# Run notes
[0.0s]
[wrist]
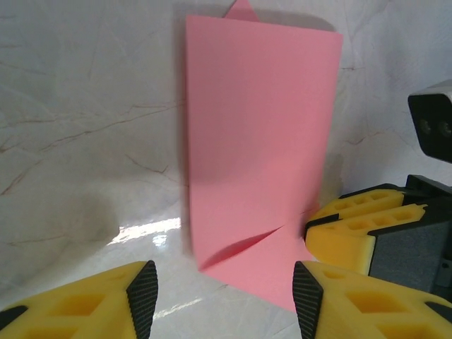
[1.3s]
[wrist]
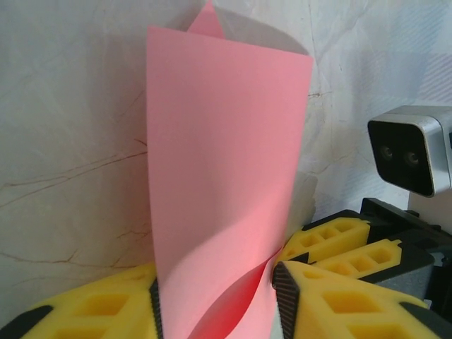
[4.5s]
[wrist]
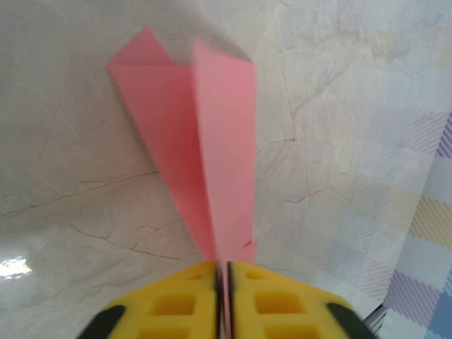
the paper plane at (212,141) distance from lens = 5.5 inches
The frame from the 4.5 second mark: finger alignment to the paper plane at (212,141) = 0.2 inches left; 0.9 inches up
